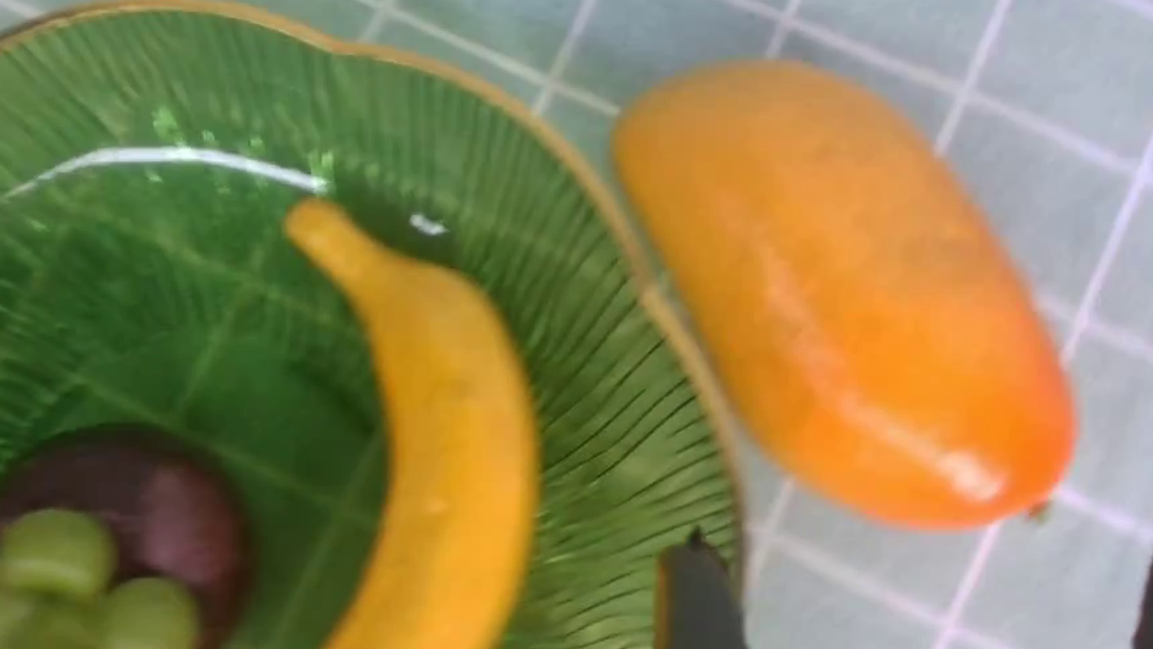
Please tell me how long the mango is. (Unit: meters) -> 0.114
need width of the mango
(Unit: meters) -> 0.066
Camera distance of the mango? (Unit: meters) -> 0.258
